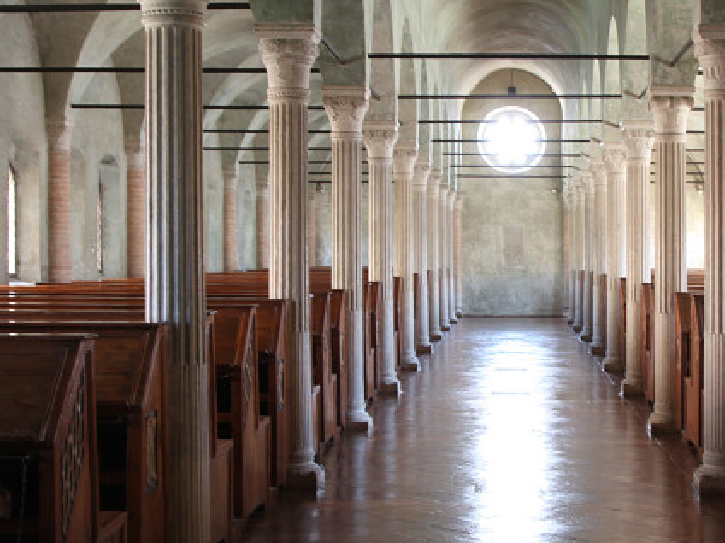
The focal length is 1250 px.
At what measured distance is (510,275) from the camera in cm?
3737

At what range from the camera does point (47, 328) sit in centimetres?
643

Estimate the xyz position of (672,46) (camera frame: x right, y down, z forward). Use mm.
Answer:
(3140, -2286, 12423)

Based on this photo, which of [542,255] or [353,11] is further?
[542,255]

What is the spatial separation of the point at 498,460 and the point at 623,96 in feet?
25.1

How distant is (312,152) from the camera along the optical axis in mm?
34134

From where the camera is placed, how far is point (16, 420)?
4820 mm

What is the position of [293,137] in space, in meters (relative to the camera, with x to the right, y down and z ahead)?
(-0.52, -1.03, 9.80)

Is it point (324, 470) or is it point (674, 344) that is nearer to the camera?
point (324, 470)

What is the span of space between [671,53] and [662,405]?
3613 millimetres

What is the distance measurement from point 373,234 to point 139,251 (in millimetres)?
13501

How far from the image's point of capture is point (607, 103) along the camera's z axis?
835 inches

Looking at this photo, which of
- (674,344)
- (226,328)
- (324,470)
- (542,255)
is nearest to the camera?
(226,328)

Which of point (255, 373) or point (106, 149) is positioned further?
point (106, 149)

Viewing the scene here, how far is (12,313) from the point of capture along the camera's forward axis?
30.2 feet

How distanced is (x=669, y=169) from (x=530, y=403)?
329cm

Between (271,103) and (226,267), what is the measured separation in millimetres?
22781

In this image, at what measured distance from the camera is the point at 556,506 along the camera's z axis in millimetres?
8243

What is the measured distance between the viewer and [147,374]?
19.9 ft

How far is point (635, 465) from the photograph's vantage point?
9.83m

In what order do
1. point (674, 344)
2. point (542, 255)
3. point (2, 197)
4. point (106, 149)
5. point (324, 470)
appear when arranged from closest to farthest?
point (324, 470), point (674, 344), point (2, 197), point (106, 149), point (542, 255)

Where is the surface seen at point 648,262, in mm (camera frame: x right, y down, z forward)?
(3590, -119, 15426)

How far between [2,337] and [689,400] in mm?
6684
